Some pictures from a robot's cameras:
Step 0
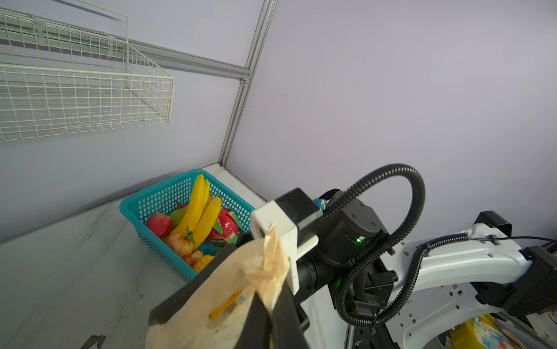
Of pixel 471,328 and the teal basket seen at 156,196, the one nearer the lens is the teal basket seen at 156,196.
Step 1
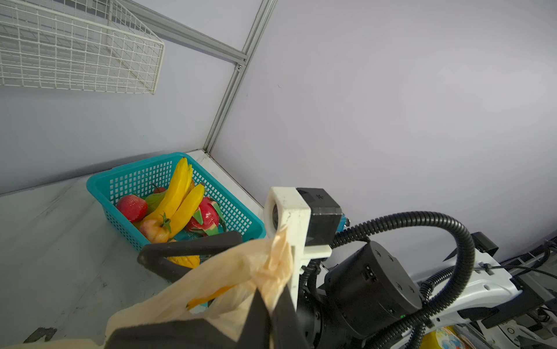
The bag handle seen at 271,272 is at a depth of 8.2 cm.
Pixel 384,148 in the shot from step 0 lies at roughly 62.4 cm from the camera.
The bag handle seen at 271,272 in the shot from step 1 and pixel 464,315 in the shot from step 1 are 38.1 cm apart.
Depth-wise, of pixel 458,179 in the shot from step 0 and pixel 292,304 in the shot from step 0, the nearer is pixel 292,304 in the shot from step 0.
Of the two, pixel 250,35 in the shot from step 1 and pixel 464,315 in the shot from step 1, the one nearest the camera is pixel 464,315 in the shot from step 1.
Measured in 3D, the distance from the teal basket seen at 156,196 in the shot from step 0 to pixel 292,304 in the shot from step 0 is 55.5 cm.
